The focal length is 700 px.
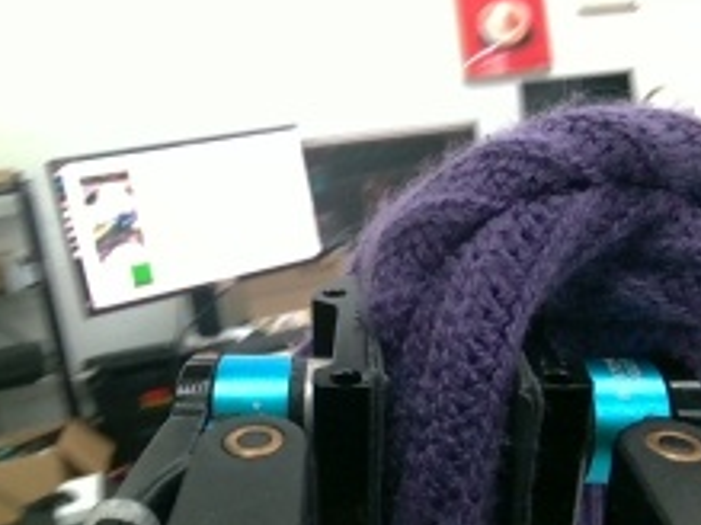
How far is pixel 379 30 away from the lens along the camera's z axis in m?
3.272

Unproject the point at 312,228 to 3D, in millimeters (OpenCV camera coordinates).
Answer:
(-101, -86, 1853)

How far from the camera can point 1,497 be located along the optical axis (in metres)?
2.194

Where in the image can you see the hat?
[699, 305]

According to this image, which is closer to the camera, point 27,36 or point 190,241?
point 190,241

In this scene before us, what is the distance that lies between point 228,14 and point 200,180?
1.617 metres

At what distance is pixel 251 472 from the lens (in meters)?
0.066

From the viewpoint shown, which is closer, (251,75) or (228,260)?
(228,260)

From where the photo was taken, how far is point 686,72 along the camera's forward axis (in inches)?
146.60

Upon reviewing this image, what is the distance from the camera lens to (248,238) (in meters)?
1.771

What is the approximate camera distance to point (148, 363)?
272.6 centimetres

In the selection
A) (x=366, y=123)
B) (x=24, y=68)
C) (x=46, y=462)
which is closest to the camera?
(x=46, y=462)

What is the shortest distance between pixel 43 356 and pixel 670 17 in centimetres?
347.9

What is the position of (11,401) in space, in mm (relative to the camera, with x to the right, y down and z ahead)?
(-1411, 581, 2863)

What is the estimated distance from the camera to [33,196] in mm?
2844

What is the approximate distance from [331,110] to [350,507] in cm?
321.6

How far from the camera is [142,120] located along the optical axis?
298.0 cm

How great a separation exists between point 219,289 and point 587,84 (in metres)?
2.506
